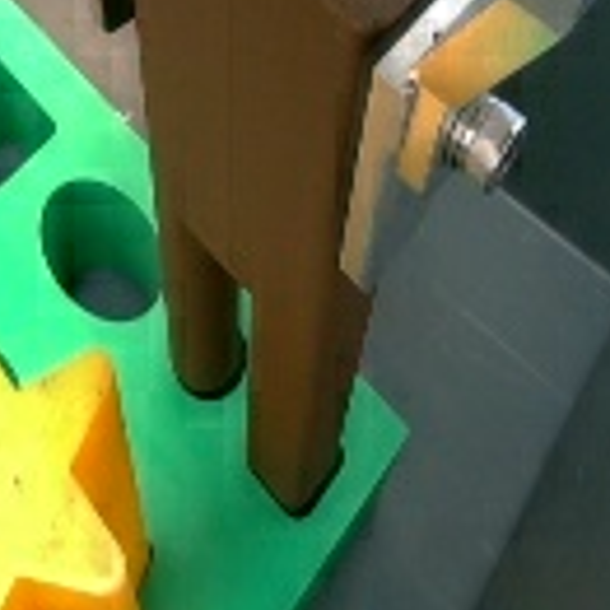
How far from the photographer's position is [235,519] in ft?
0.773

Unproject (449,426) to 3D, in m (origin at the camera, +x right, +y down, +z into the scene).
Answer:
(0.058, 0.037, 0.311)

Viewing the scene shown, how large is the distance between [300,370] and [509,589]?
14.2cm

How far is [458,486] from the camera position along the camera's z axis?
30.2 cm

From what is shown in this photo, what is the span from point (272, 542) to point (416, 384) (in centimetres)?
10.5

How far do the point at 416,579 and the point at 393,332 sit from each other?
7.8 centimetres

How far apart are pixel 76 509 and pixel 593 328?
26.7cm

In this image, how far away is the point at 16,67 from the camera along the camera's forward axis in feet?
0.963

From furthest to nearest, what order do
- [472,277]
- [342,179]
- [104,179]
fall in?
[472,277]
[104,179]
[342,179]

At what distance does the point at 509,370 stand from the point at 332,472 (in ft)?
0.373

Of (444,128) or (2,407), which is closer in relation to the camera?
(444,128)

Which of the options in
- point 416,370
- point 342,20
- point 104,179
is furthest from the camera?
point 416,370

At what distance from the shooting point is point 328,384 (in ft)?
0.594

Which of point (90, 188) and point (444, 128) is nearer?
point (444, 128)

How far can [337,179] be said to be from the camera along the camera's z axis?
4.99 inches

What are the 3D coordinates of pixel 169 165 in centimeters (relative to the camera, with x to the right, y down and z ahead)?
(-3.2, -2.5, 17.1)

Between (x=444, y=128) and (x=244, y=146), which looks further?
(x=244, y=146)

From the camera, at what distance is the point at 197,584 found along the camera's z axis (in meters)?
0.227

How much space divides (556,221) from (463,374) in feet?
0.252

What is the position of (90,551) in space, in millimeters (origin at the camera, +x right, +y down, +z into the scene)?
(-38, 33, 127)

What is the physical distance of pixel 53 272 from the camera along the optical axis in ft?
0.937

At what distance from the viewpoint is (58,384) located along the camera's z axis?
13.7 cm

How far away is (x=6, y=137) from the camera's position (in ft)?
1.095
